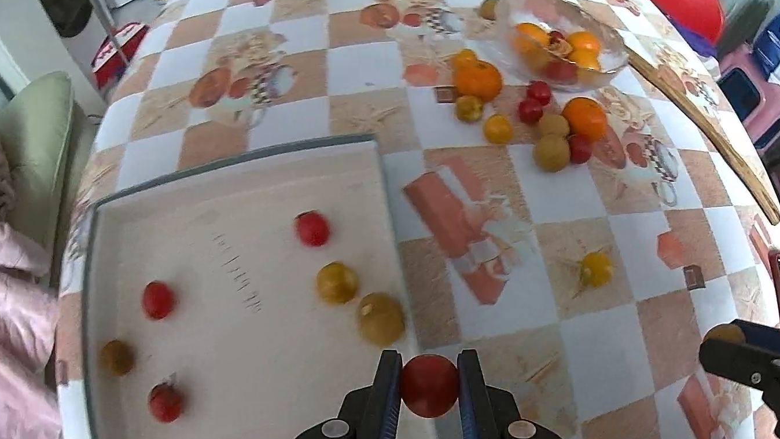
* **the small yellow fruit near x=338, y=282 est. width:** 23 mm.
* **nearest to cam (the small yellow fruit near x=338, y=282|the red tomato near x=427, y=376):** The red tomato.
